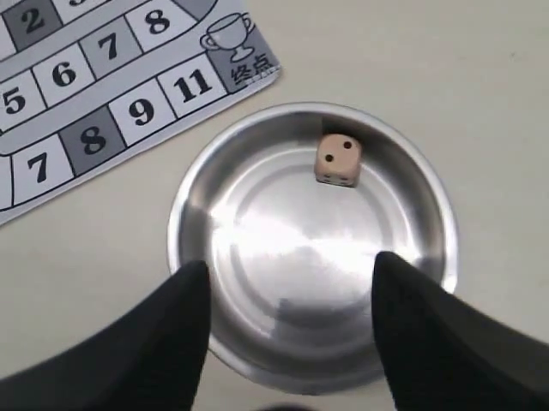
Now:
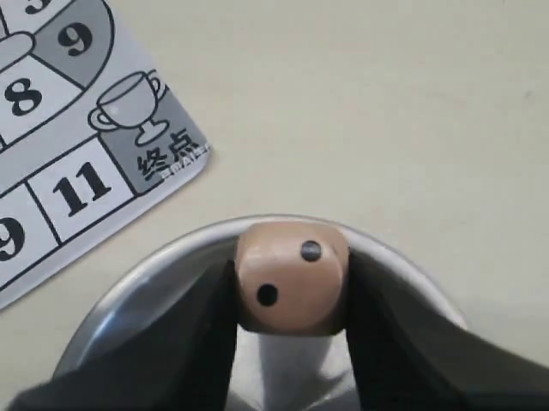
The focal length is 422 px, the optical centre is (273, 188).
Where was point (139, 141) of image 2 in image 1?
[233, 59]
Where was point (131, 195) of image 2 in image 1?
[225, 93]
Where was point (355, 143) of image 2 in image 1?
[380, 73]
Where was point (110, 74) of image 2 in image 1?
[217, 13]
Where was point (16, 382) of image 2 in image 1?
[144, 198]
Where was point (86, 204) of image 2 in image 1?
[195, 95]
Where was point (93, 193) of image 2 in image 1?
[200, 89]
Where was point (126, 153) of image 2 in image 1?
[224, 66]
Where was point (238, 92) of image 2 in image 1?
[303, 32]
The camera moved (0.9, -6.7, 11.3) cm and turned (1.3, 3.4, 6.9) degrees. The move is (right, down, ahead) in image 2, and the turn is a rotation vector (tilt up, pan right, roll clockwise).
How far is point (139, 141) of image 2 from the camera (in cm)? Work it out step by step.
In image 1: (233, 59)
Lens distortion: small
Corrected for the turn = (233, 59) rotated by (-1.3, -3.4, -6.9) degrees = (193, 76)
Disparity in y = 76 - 141 = -65 px
Pixels from centre = 76 - 188 = -112 px
Depth = (focal length * move down - pixels from centre * move ahead) / disparity = (422 * (-6.7) - (-112) * 11.3) / (-65) = (-2827.4 - (-1265.6)) / (-65) = -1561.8 / (-65) = 24.0 cm
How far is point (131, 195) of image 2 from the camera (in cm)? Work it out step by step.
In image 1: (225, 93)
Lens distortion: small
Corrected for the turn = (225, 93) rotated by (-1.3, -3.4, -6.9) degrees = (189, 110)
Disparity in y = 110 - 195 = -85 px
Pixels from centre = 110 - 188 = -78 px
Depth = (focal length * move down - pixels from centre * move ahead) / disparity = (422 * (-6.7) - (-78) * 11.3) / (-85) = (-2827.4 - (-881.4)) / (-85) = -1946 / (-85) = 22.9 cm
